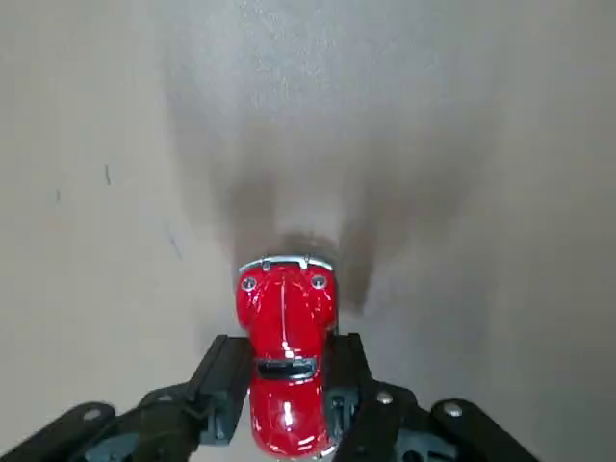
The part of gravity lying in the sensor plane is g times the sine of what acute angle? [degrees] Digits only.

17

